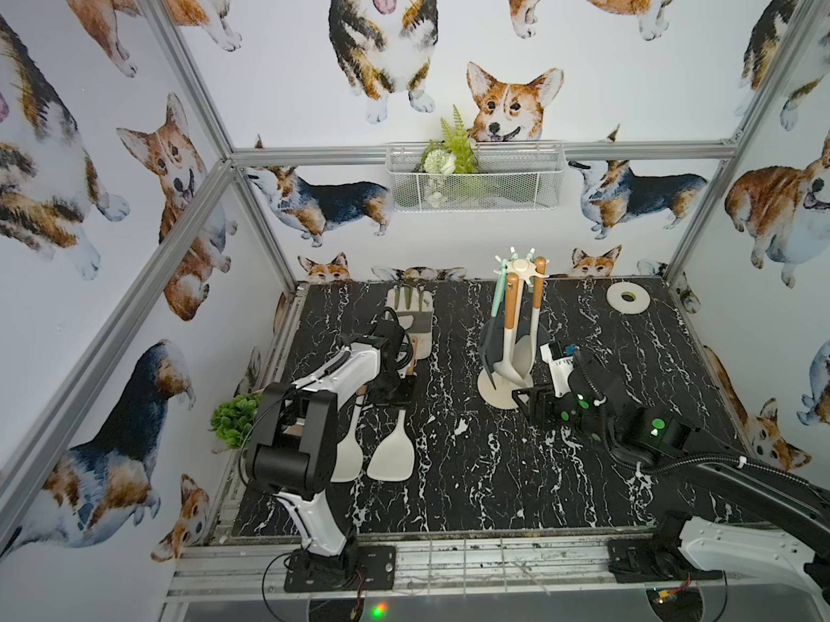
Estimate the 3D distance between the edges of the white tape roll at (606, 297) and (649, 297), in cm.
12.5
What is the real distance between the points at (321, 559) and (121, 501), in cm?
33.0
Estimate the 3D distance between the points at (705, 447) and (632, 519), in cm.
39.0
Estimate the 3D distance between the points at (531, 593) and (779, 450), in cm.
61.9
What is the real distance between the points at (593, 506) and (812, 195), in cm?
75.4
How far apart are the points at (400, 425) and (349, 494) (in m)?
0.17
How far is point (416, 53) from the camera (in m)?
0.80
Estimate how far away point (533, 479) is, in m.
0.86
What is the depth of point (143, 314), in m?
0.65
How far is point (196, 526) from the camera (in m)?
0.83
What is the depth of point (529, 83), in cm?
85.4
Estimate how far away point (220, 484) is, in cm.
90.3
